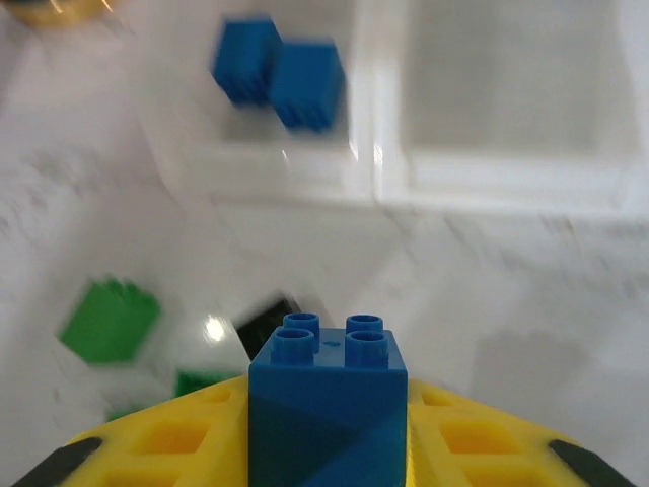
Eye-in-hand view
**Next: the green cube at (116, 315) or the blue lego at (328, 410), which is closer to the camera?**
blue lego

**how far away is the small blue brick at (307, 83) from the camera in this shot
(in centimetres) Digits only.**
21.7

**Width of the small blue brick at (307, 83) please. (in centimetres) Digits only.**
4.1

**Determine whether the green cube at (116, 315) is narrower than 3 cm.**
no

